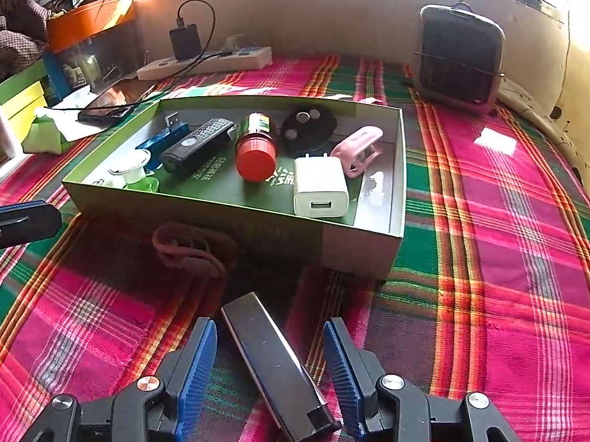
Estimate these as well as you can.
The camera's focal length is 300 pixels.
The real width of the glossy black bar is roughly 2 centimeters.
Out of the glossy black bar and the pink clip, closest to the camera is the glossy black bar.
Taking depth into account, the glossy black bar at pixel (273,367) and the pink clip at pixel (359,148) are 15 centimeters apart.
